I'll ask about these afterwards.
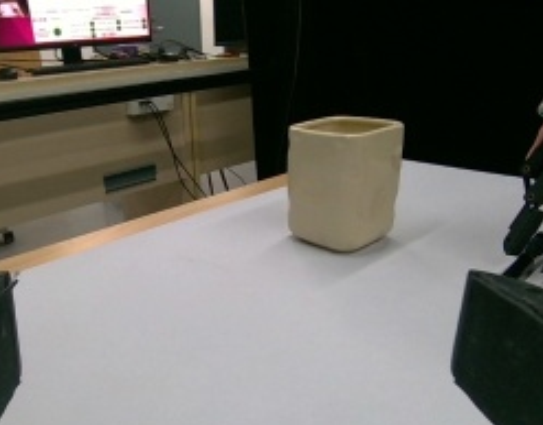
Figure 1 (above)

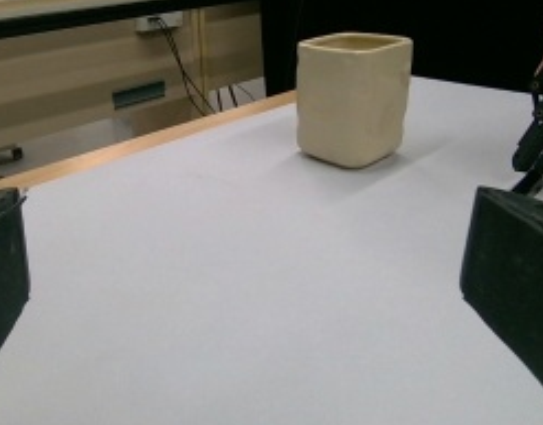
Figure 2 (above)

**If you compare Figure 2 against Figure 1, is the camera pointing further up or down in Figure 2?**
Down.

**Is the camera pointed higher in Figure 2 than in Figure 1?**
No.

